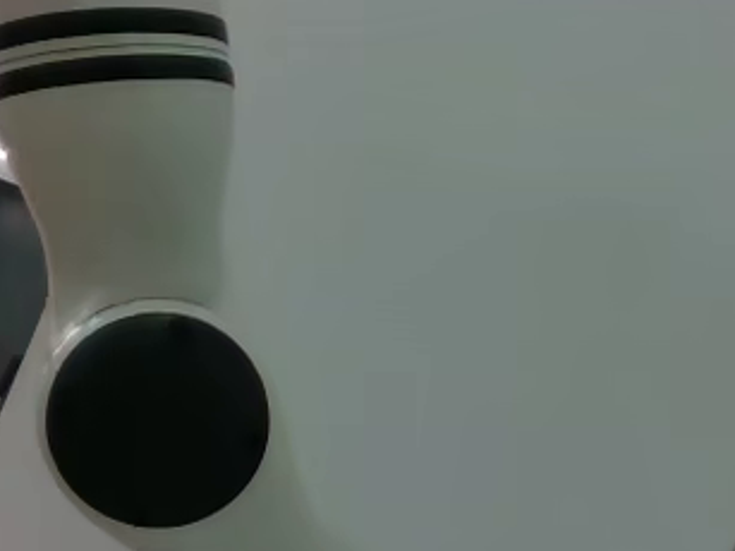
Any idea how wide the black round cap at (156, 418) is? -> 5.6 cm
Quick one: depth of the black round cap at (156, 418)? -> 38.1 cm
